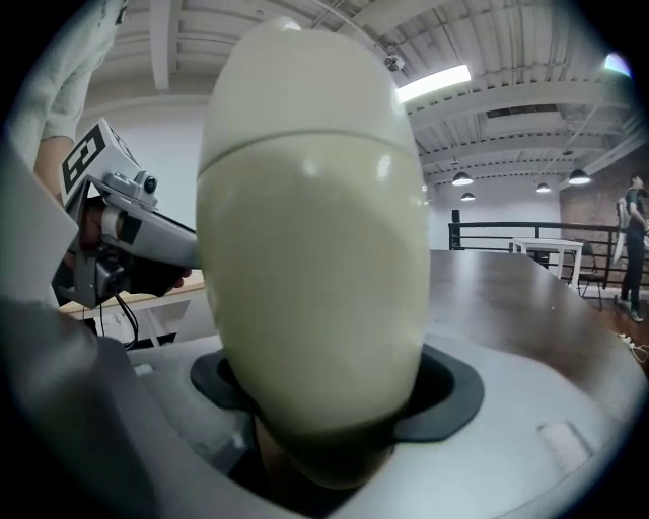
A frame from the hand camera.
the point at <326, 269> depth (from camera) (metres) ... 0.044
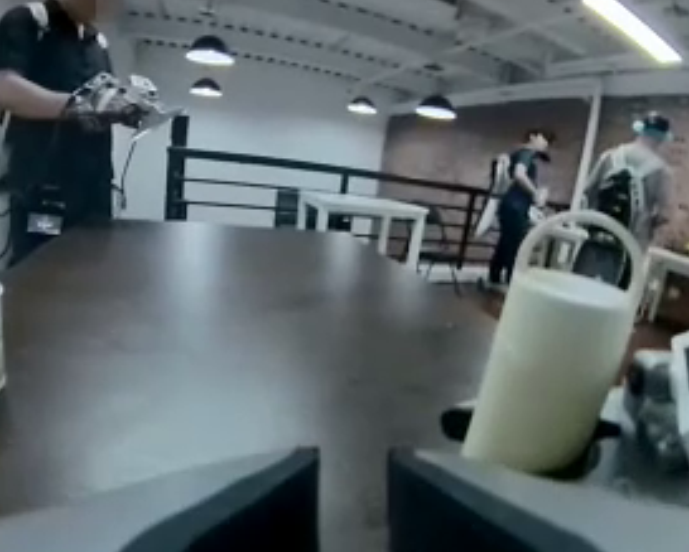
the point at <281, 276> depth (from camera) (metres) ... 0.706
